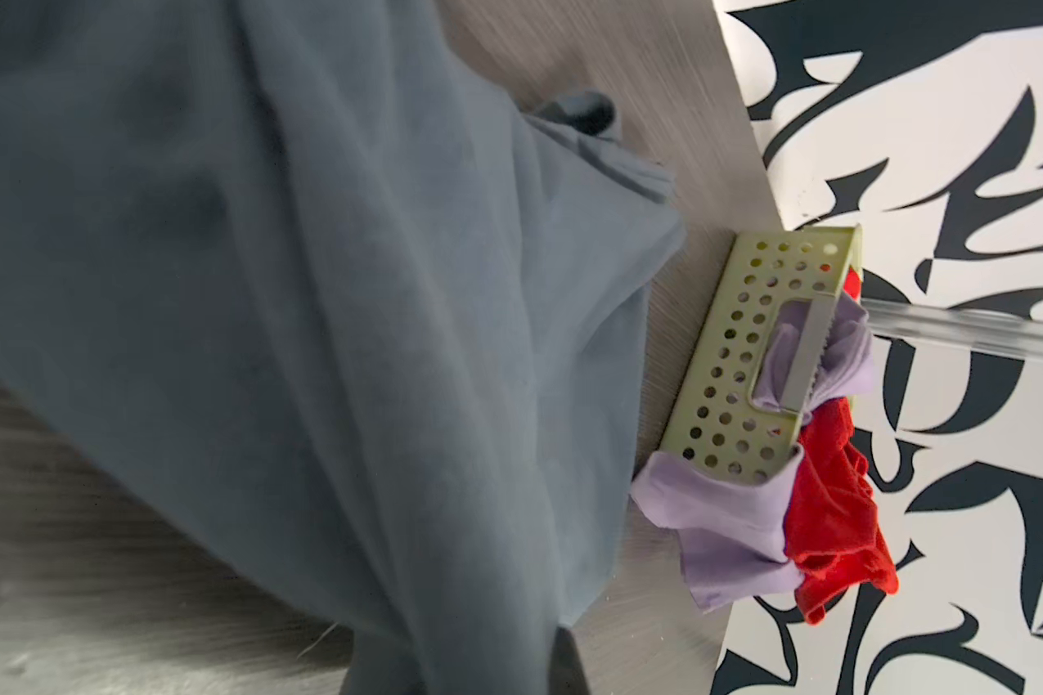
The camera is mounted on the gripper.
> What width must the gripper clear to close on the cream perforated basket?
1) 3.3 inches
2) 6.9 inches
1) 3.3 inches
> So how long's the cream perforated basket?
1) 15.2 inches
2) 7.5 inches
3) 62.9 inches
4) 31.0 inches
2) 7.5 inches
